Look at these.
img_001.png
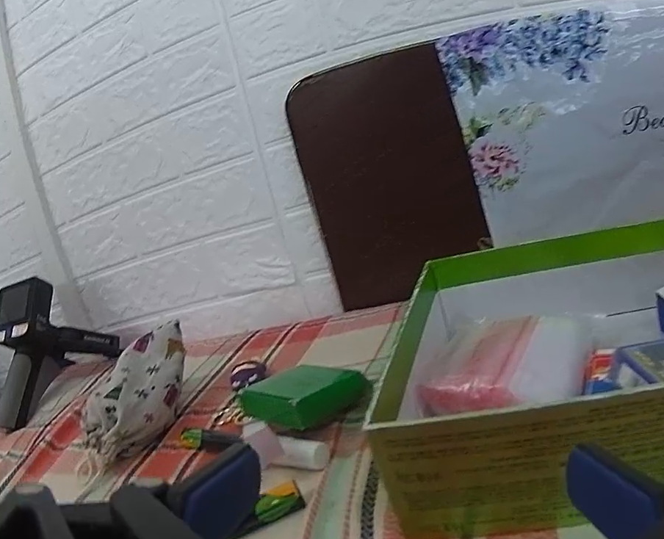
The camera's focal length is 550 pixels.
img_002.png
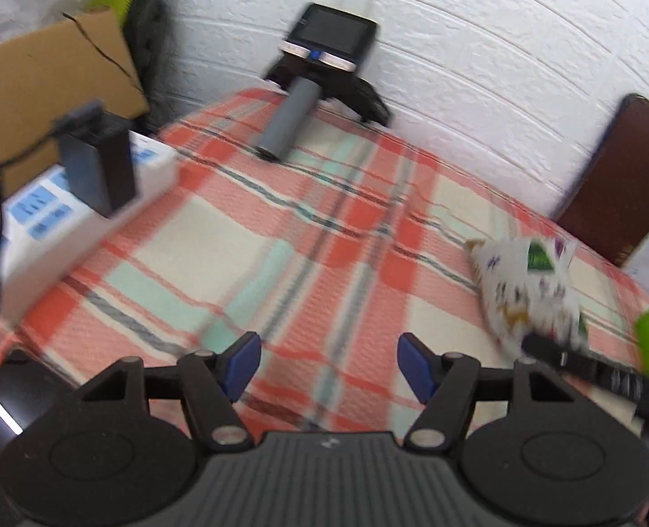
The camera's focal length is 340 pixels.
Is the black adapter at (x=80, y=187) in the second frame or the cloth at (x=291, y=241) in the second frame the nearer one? It looks like the black adapter is nearer.
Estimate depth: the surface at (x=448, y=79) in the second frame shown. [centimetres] Looks like 36.8 cm.
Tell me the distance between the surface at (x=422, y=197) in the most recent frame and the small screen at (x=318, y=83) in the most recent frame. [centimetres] They're about 15.6 cm apart.
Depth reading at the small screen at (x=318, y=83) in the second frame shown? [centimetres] The depth is 30.6 cm.
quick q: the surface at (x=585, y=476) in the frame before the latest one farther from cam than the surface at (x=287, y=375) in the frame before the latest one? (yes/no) No.
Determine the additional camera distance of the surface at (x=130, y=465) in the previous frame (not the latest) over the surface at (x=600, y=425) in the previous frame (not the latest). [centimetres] It's 20.5 cm farther away.
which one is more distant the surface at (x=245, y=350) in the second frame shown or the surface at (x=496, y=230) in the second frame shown The surface at (x=496, y=230) in the second frame shown is more distant.
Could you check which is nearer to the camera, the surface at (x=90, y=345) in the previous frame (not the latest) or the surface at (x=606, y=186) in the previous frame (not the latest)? the surface at (x=606, y=186) in the previous frame (not the latest)
